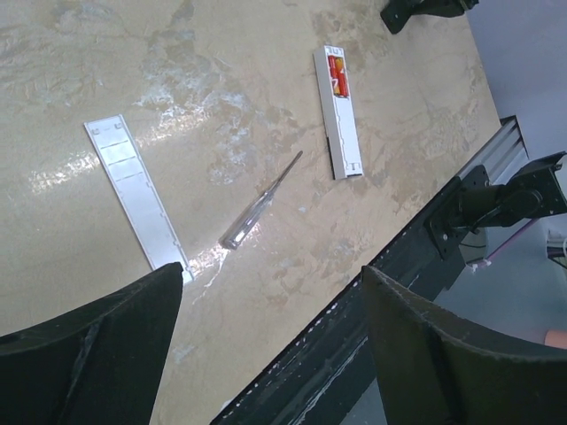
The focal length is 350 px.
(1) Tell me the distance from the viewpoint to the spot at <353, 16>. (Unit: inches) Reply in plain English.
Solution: The spot at <353, 16> appears at a camera distance of 17.5 inches.
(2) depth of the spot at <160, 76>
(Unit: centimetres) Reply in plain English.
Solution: From the viewpoint of this photo, the spot at <160, 76> is 29.7 centimetres away.
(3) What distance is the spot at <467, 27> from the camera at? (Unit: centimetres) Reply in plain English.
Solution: The camera is separated from the spot at <467, 27> by 62.1 centimetres.
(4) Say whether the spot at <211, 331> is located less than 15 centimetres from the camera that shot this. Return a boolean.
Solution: false
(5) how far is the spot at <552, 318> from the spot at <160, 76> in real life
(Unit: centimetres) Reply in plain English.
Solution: The real-world distance between the spot at <160, 76> and the spot at <552, 318> is approximately 87.1 centimetres.
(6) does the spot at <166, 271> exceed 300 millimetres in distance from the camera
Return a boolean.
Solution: false
